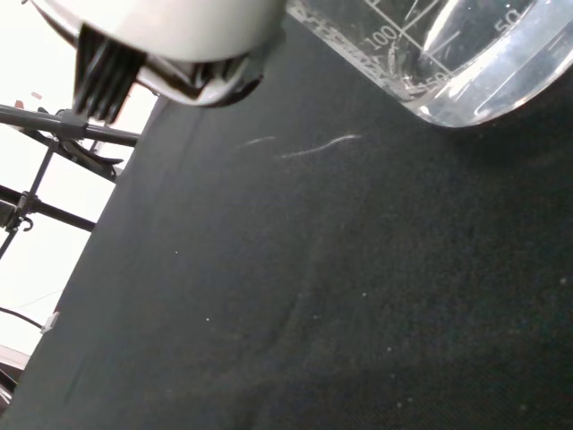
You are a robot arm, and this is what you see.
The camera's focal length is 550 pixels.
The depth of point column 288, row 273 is 19 cm.
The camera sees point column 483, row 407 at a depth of 10 cm.
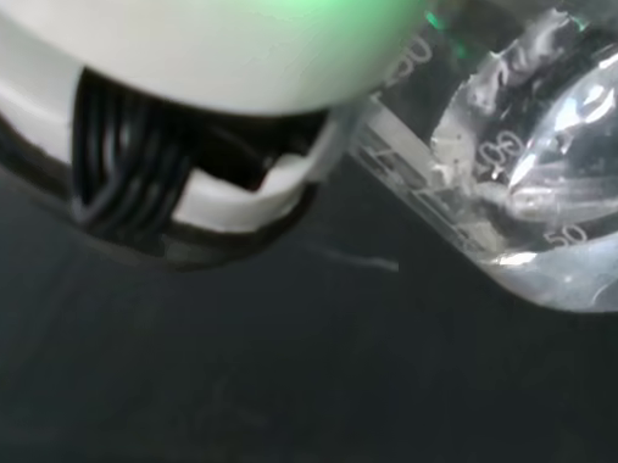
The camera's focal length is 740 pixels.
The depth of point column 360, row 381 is 29 cm.
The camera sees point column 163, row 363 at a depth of 37 cm.
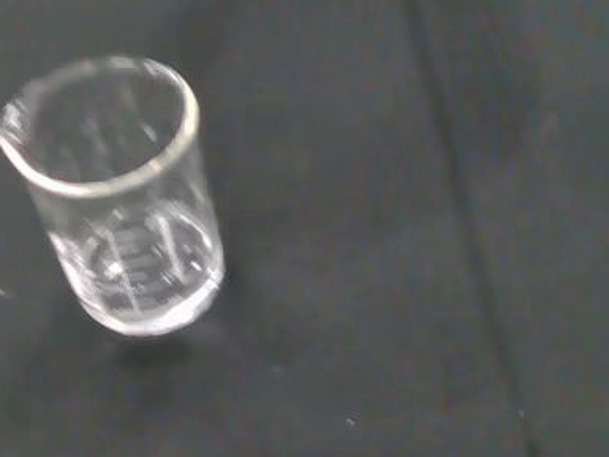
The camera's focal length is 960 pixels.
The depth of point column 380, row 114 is 47 cm.
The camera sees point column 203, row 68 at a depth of 50 cm.
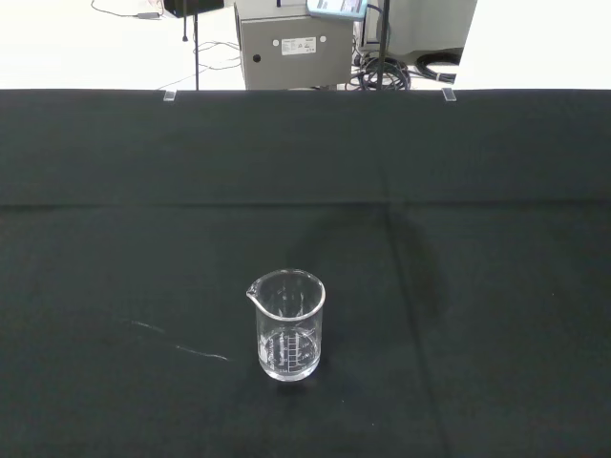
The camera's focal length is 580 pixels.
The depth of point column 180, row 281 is 69 cm.
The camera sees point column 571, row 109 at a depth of 103 cm.
